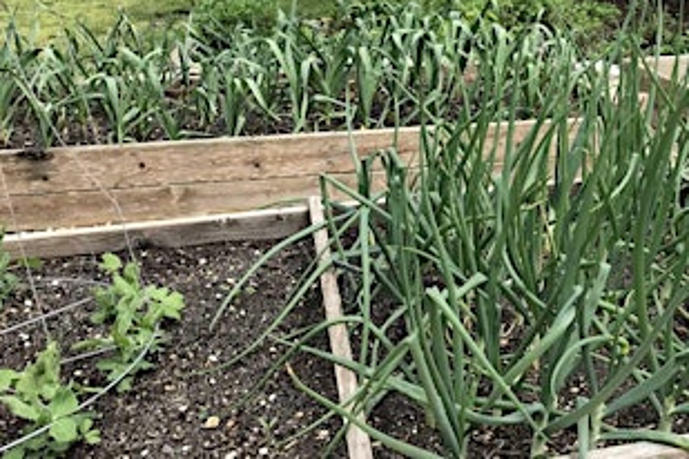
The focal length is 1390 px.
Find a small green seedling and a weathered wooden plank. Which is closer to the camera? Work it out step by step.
Small green seedling: pixel (130, 319), depth ≈ 264.0 cm
Weathered wooden plank: pixel (159, 232), depth ≈ 297.4 cm
Compare the depths: 264.0 < 297.4
Closer: small green seedling
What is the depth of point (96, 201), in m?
3.539
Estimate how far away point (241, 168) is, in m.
3.608
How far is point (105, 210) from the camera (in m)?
3.556
